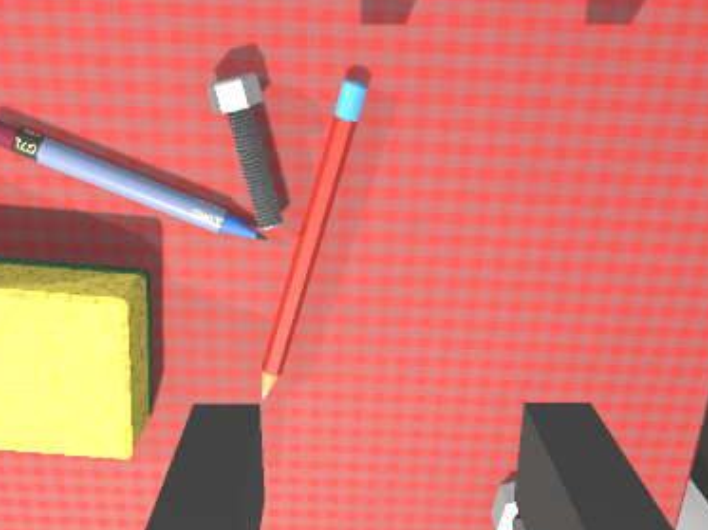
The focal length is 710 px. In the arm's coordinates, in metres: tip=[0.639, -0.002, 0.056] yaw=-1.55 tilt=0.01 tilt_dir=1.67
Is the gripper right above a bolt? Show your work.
Bolt: pixel (247, 143)
Where the gripper would land: (370, 254)
Error right in the picture ≈ -0.043 m
Error up in the picture ≈ 0.044 m
Picture right, in the arm's axes = (cos(yaw), sin(yaw)) = (cos(-1.55), sin(-1.55)) = (0.021, -1.000)
Picture up, in the arm's axes = (-sin(yaw), cos(yaw)) = (1.000, 0.021)
Move = error right * picture right + error up * picture up = -0.043 * (0.021, -1.000) + 0.044 * (1.000, 0.021) = (0.043, 0.044) m
Target = tip + move = (0.639, -0.002) + (0.043, 0.044) = (0.682, 0.042) m
Length of the move = sqrt(0.043^2 + 0.044^2) = 0.062 m
Lined up (within 0.02 m)? 0.062 >= 0.02, so no
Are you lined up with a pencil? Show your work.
Pencil: pixel (312, 228)
Where the gripper would land: (370, 254)
Error right in the picture ≈ -0.022 m
Error up in the picture ≈ 0.012 m
Picture right, in the arm's axes = (cos(yaw), sin(yaw)) = (cos(-1.55), sin(-1.55)) = (0.021, -1.000)
Picture up, in the arm's axes = (-sin(yaw), cos(yaw)) = (1.000, 0.021)
Move = error right * picture right + error up * picture up = -0.022 * (0.021, -1.000) + 0.012 * (1.000, 0.021) = (0.012, 0.022) m
Target = tip + move = (0.639, -0.002) + (0.012, 0.022) = (0.651, 0.020) m
Length of the move = sqrt(0.012^2 + 0.022^2) = 0.025 m
Lined up (within 0.02 m)? 0.025 >= 0.02, so no
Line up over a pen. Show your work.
Pen: pixel (116, 179)
Where the gripper would land: (370, 254)
Error right in the picture ≈ -0.091 m
Error up in the picture ≈ 0.031 m
Picture right, in the arm's axes = (cos(yaw), sin(yaw)) = (cos(-1.55), sin(-1.55)) = (0.021, -1.000)
Picture up, in the arm's axes = (-sin(yaw), cos(yaw)) = (1.000, 0.021)
Move = error right * picture right + error up * picture up = -0.091 * (0.021, -1.000) + 0.031 * (1.000, 0.021) = (0.029, 0.092) m
Target = tip + move = (0.639, -0.002) + (0.029, 0.092) = (0.668, 0.090) m
Length of the move = sqrt(0.029^2 + 0.092^2) = 0.096 m
Lined up before the move (within 0.02 m)? 0.096 >= 0.02, so no
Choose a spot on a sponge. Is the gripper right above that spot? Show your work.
Sponge: pixel (2, 352)
Where the gripper would land: (370, 254)
Error right in the picture ≈ -0.131 m
Error up in the picture ≈ -0.025 m
Picture right, in the arm's axes = (cos(yaw), sin(yaw)) = (cos(-1.55), sin(-1.55)) = (0.021, -1.000)
Picture up, in the arm's axes = (-sin(yaw), cos(yaw)) = (1.000, 0.021)
Move = error right * picture right + error up * picture up = -0.131 * (0.021, -1.000) + (-0.025) * (1.000, 0.021) = (-0.028, 0.130) m
Target = tip + move = (0.639, -0.002) + (-0.028, 0.130) = (0.611, 0.128) m
Length of the move = sqrt((-0.028)^2 + 0.130^2) = 0.133 m
Lined up (within 0.02 m)? 0.133 >= 0.02, so no
